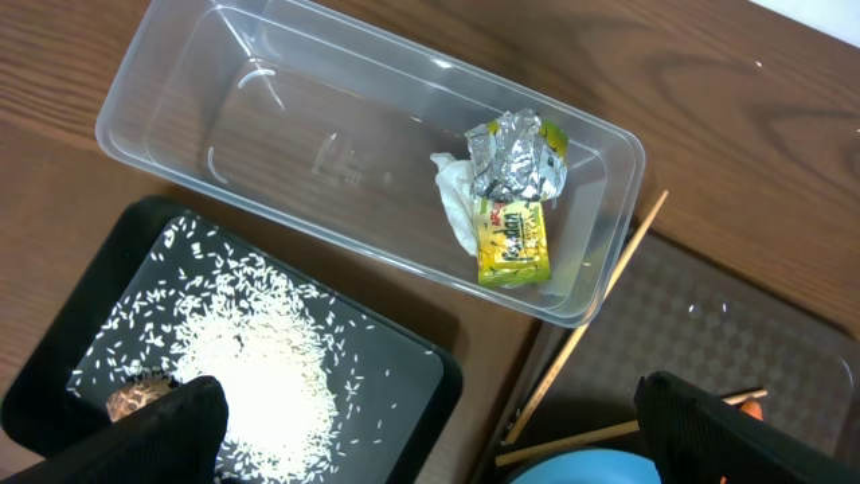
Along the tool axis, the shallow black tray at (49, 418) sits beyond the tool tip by 0.15 m.
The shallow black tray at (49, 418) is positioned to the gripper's left.
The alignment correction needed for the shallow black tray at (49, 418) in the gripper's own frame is 0.28 m to the left and 0.18 m down.
